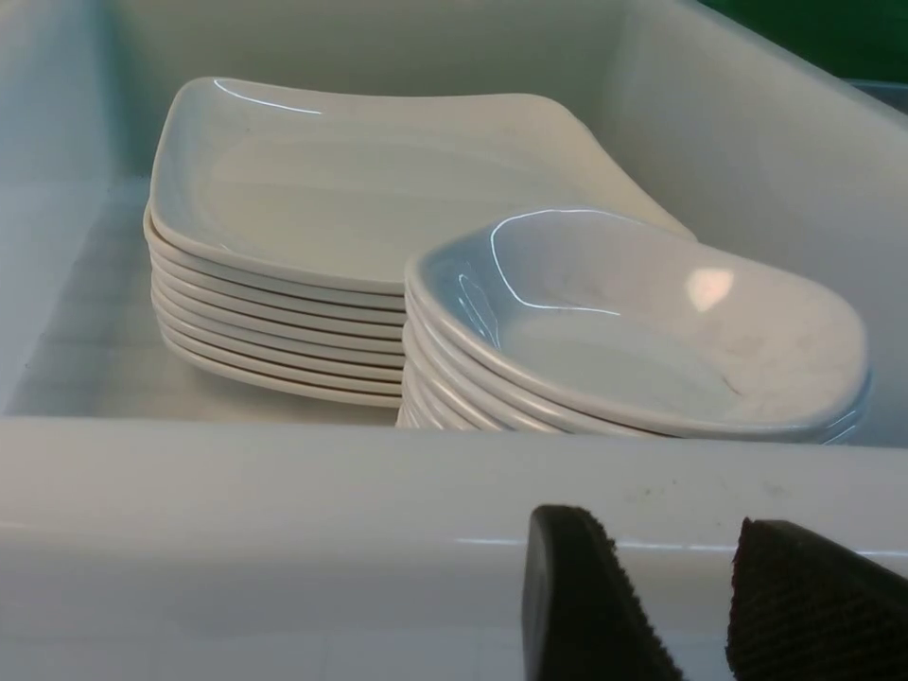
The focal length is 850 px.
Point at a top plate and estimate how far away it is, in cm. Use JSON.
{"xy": [317, 183], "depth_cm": 45.3}
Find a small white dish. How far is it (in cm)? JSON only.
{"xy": [649, 329], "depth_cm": 29.0}
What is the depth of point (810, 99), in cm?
37.1
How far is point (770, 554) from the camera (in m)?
0.108
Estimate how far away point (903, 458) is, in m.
0.148
